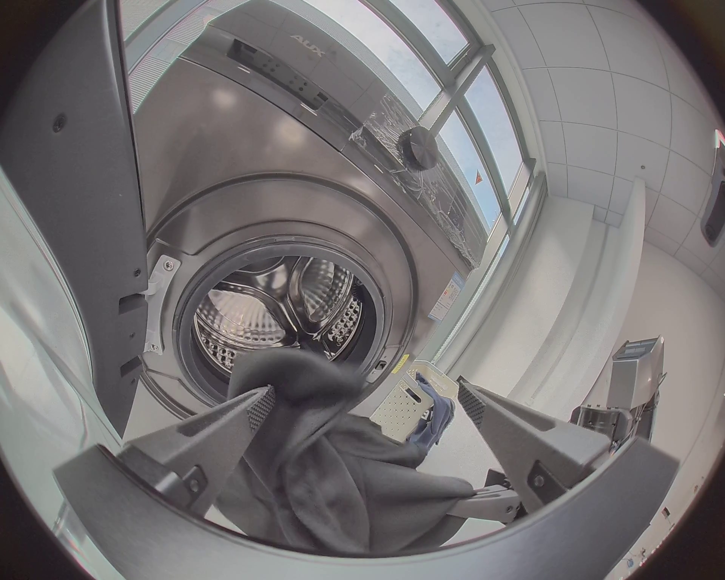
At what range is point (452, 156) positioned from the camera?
121.2 cm

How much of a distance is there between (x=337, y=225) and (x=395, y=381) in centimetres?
37.6

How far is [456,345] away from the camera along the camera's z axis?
1.985 metres

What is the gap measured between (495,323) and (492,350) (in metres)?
0.313

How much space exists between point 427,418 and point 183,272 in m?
0.782

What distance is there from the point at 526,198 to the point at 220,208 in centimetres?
290.8

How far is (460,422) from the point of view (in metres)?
1.159

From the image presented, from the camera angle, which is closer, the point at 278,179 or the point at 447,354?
the point at 278,179

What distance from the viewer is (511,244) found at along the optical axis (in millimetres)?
1891

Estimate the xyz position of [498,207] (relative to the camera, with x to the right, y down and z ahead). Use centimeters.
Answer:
(149.2, -90.9, 178.9)

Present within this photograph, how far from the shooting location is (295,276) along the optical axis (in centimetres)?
51.3

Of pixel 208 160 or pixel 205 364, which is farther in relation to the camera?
pixel 205 364

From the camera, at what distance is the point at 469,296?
189.1 cm

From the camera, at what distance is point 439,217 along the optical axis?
288 mm

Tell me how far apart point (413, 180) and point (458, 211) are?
122 millimetres

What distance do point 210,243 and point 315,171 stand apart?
135mm

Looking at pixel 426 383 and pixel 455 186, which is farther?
pixel 426 383

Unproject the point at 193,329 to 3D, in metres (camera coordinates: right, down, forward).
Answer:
(-0.250, 0.059, 0.231)

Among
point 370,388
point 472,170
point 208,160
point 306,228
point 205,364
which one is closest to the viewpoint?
point 208,160

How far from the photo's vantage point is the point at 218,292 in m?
0.435

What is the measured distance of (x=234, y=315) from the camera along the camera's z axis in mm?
475

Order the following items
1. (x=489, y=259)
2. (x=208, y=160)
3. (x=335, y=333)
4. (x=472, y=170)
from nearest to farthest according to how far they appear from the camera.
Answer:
(x=208, y=160) < (x=335, y=333) < (x=472, y=170) < (x=489, y=259)

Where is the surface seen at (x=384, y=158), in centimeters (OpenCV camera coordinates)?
(2.7, -15.8, 20.8)
